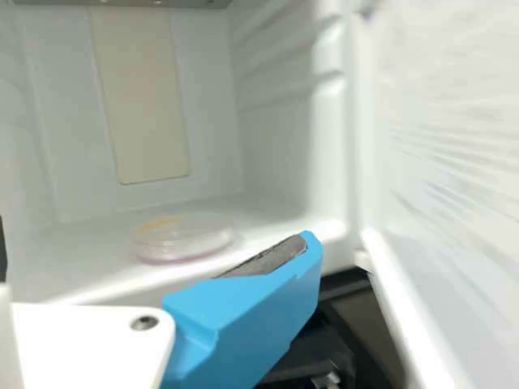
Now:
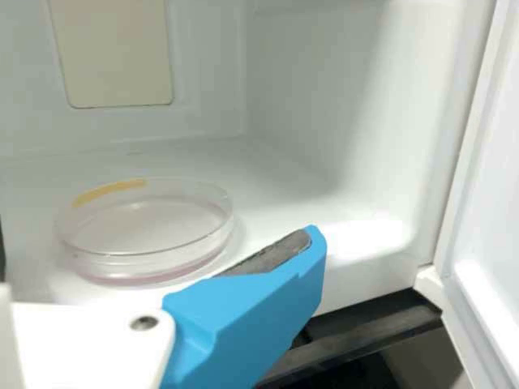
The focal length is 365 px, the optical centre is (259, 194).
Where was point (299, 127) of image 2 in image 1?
[277, 178]
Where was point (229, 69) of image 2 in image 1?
[226, 147]
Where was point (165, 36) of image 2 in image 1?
[181, 131]
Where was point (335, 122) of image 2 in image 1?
[296, 169]
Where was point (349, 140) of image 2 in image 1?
[305, 178]
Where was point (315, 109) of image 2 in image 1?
[284, 163]
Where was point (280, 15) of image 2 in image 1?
[255, 109]
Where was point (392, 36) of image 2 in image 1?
[314, 113]
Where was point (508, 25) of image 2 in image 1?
[360, 100]
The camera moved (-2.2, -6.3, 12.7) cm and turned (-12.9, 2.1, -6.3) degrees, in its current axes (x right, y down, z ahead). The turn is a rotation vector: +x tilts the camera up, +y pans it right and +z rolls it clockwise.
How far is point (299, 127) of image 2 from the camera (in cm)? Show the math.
Match in image 1: (277, 178)
Lens distortion: small
With the camera's turn undone = (277, 178) rotated by (12.9, -2.1, 6.3) degrees = (270, 95)
Shift in y = 95 - 127 = -32 px
Pixels from centre = 95 - 194 = -99 px
Depth = (focal length × move down - pixels from centre × move ahead) / shift = (365 × (-6.3) - (-99) × 12.7) / (-32) = (-2299.5 - (-1257.3)) / (-32) = -1042.2 / (-32) = 32.6 cm
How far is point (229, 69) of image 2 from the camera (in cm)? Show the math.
Match in image 1: (226, 147)
Lens distortion: small
With the camera's turn undone = (226, 147) rotated by (12.9, -2.1, 6.3) degrees = (221, 55)
Shift in y = 55 - 69 = -14 px
Pixels from centre = 55 - 194 = -139 px
Depth = (focal length × move down - pixels from centre × move ahead) / shift = (365 × (-6.3) - (-139) × 12.7) / (-14) = (-2299.5 - (-1765.3)) / (-14) = -534.2 / (-14) = 38.2 cm
